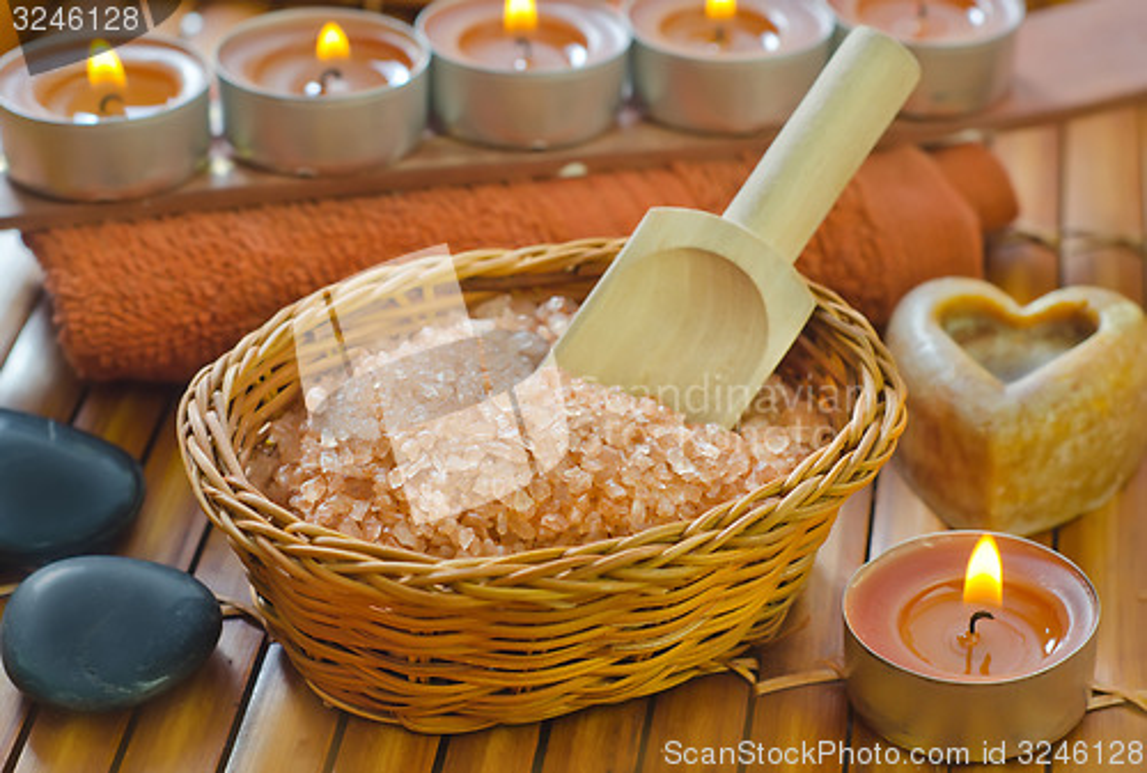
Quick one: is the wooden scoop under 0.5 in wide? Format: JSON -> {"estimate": false}
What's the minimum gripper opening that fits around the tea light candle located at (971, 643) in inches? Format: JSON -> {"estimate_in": 1.5}
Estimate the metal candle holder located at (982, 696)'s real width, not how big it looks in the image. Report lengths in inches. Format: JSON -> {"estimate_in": 1.5}
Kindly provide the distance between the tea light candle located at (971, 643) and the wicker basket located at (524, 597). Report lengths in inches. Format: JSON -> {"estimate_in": 2.9}
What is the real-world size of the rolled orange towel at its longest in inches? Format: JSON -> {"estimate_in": 7.2}
